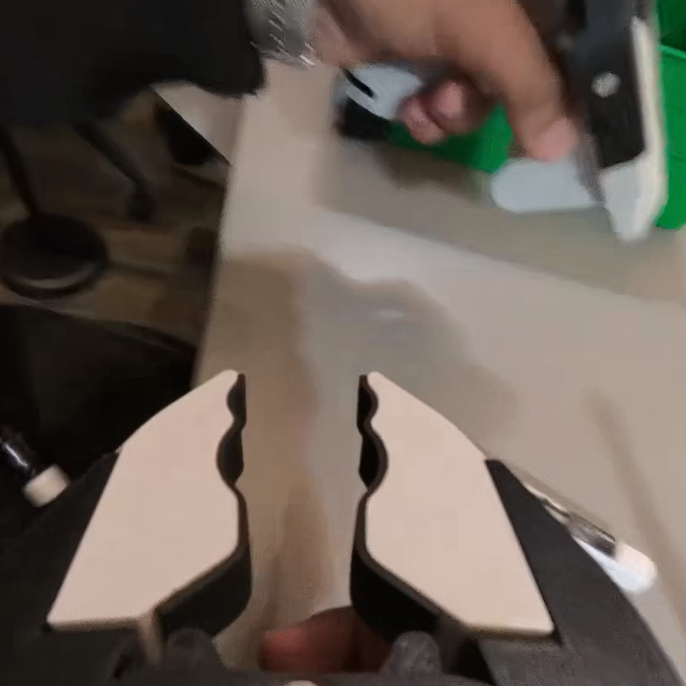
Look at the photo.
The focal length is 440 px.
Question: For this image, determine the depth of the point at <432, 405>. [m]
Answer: I'd say 0.237 m.

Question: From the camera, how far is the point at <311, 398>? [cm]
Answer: Depth: 21.7 cm.

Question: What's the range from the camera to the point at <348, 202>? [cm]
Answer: 30.6 cm.

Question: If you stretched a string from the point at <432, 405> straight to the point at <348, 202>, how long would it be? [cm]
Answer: They're about 14.7 cm apart.

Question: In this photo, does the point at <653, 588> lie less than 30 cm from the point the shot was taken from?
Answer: Yep.

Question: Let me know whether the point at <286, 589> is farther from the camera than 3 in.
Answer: Yep.

